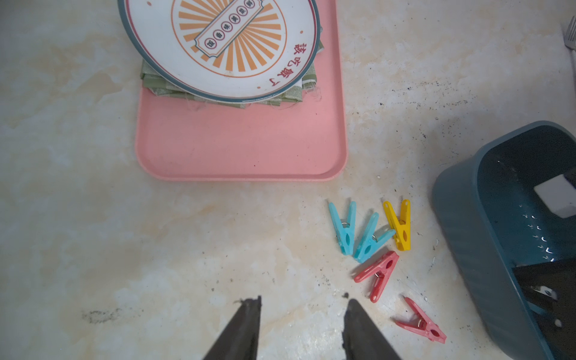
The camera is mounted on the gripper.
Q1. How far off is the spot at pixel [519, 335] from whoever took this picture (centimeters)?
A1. about 19.0 centimeters

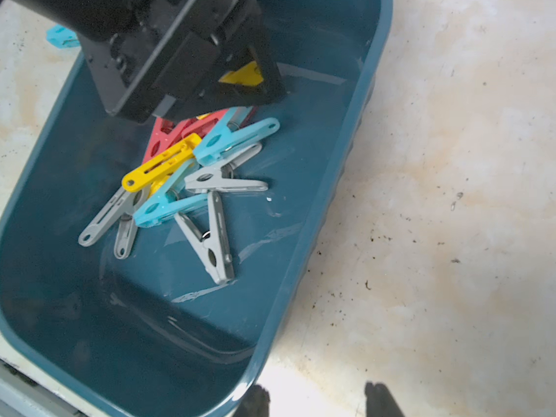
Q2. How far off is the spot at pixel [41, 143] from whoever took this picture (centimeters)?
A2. about 20.6 centimeters

